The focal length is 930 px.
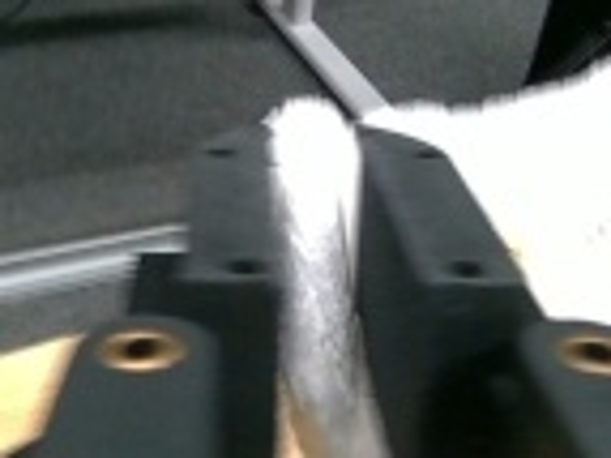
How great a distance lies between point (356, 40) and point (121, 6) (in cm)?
47.0

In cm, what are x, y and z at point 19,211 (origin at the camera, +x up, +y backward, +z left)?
(2.5, -132.1, 41.8)

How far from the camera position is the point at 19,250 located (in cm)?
126.4

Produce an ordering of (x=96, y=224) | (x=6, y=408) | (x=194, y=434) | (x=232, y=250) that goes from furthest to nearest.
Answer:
(x=96, y=224)
(x=6, y=408)
(x=232, y=250)
(x=194, y=434)

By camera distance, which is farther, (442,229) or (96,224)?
(96,224)

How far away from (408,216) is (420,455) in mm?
21

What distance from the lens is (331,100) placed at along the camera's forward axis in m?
1.62

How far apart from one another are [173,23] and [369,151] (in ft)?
5.70

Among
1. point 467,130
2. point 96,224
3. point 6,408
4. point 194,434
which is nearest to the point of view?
point 194,434

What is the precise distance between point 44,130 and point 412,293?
146.5 cm

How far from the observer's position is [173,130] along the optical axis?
1520 millimetres

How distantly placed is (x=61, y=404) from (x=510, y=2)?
2.10m

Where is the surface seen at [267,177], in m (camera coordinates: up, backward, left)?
(0.005, -0.096, 0.004)

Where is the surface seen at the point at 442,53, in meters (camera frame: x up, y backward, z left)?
(0.346, -1.834, -0.264)

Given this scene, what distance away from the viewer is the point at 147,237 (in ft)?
4.34

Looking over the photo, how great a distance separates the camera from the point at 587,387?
0.07 metres

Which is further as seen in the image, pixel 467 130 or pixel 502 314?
pixel 467 130

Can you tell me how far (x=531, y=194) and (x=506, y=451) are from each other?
5.4 centimetres

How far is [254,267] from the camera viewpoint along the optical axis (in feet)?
0.27

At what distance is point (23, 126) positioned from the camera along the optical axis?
4.815ft

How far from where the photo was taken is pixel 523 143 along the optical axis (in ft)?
0.42

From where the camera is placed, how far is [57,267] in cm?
125.4

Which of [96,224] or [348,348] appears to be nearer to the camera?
[348,348]
